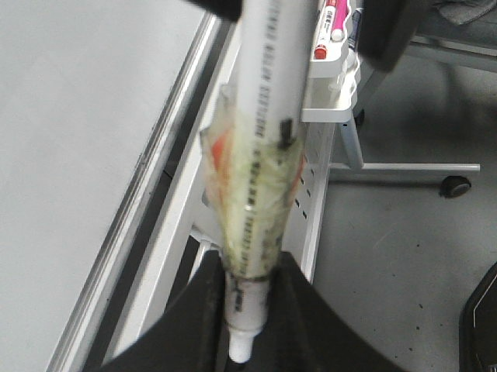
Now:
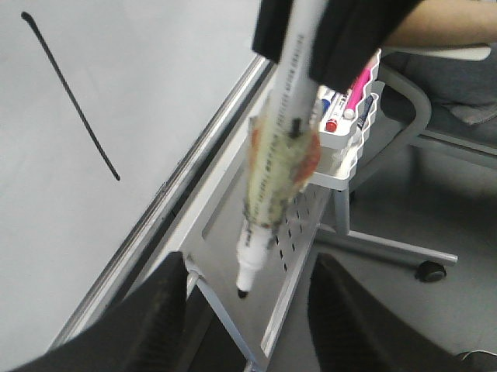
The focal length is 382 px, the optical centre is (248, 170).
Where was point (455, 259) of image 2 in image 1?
[478, 167]
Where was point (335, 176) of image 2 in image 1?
[336, 108]
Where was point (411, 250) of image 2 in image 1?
[431, 169]
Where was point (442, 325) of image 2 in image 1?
[475, 236]
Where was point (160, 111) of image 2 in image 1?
[111, 70]
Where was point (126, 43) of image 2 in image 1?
out of view
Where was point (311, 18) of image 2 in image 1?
out of view
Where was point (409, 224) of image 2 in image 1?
[424, 143]
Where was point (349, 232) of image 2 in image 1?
[363, 165]
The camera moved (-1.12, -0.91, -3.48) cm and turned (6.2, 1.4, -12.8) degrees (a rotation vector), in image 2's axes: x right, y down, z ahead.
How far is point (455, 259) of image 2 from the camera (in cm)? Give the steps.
In image 1: (478, 167)
Lens distortion: small
With the camera's turn undone = (478, 167) rotated by (-6.2, -1.4, 12.8) degrees = (459, 258)
Shift in x = 459 - 455 = 4 px, too small to triangulate
Depth: about 98.9 cm
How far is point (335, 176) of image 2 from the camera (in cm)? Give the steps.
In image 1: (336, 108)
Lens distortion: small
With the camera's turn undone = (336, 108) rotated by (-6.2, -1.4, 12.8) degrees = (332, 169)
Shift in y = 169 - 176 = -7 px, too small to triangulate
Depth: about 55.0 cm
